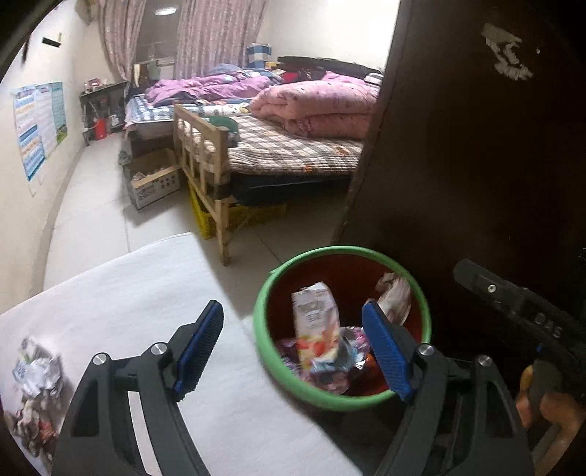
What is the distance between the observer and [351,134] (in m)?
1.076

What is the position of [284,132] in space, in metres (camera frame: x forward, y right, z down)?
(0.994, -0.041, -0.553)

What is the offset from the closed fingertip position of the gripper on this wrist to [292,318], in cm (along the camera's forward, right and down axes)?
(20.6, 0.0, 7.6)

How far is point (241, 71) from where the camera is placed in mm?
1432

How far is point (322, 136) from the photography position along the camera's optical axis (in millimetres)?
1001

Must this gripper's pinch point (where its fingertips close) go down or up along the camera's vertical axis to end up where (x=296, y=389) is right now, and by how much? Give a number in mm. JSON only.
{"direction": "down", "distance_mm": 110}

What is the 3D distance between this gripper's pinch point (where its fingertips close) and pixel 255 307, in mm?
147

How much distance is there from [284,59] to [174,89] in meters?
2.178

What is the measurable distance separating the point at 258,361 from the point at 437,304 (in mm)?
284

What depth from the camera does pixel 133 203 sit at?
3.394 feet

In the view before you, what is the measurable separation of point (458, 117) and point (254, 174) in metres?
0.552

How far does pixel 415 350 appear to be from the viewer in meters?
0.070

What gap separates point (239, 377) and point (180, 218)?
0.998 meters

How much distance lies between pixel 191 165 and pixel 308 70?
2279 millimetres

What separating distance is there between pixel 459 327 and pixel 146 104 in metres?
1.836

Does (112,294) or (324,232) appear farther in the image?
(324,232)

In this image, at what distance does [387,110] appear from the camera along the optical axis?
0.818 ft

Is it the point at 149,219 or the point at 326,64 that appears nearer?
the point at 149,219

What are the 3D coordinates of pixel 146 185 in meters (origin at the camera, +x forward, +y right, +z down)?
(0.955, -0.753, -0.315)

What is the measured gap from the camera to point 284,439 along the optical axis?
0.569 ft

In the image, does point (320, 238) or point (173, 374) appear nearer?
point (173, 374)

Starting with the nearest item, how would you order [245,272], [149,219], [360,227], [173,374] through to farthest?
[173,374], [360,227], [245,272], [149,219]

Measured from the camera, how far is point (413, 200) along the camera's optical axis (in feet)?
0.922

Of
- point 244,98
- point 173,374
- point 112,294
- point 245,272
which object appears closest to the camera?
point 173,374

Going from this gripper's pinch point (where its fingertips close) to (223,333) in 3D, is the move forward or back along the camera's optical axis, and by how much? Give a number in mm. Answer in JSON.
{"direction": "forward", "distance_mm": 123}

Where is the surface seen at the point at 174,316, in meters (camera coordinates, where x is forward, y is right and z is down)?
(0.255, -0.153, 0.090)

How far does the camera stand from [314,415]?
0.653 ft
